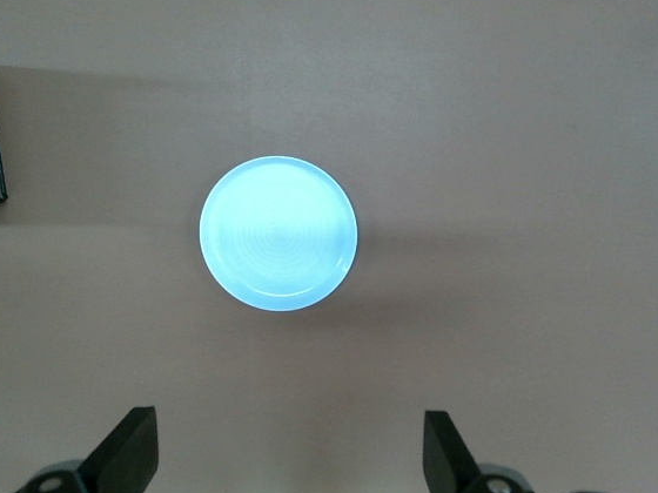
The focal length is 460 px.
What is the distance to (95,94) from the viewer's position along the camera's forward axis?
517 mm

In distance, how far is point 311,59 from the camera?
0.51 metres

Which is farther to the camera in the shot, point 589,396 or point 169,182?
point 589,396

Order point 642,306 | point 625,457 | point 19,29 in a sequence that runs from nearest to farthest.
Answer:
point 19,29
point 642,306
point 625,457

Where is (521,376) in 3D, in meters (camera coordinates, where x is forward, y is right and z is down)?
(0.583, 0.248, 0.168)

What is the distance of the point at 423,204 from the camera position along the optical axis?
540 mm

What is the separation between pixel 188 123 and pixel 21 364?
1.276 ft

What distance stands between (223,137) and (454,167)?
26.9 cm

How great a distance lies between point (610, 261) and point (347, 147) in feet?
1.14

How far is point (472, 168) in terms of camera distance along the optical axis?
531 mm

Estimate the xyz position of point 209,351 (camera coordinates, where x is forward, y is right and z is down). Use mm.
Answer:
(580, -154, 135)

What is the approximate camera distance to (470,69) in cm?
50.8

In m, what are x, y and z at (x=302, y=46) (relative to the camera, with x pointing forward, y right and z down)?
(0.505, -0.029, -0.221)

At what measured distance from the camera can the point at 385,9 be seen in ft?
1.63

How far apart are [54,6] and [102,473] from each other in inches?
22.03

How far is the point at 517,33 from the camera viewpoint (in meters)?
0.50

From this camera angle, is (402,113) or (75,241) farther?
(75,241)

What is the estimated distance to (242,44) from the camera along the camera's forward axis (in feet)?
1.66

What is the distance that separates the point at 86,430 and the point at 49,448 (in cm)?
6.3

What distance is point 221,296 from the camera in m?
0.57

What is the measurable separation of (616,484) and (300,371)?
1.518 feet

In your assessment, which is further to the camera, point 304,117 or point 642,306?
point 642,306

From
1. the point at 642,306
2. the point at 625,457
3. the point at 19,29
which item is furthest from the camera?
the point at 625,457
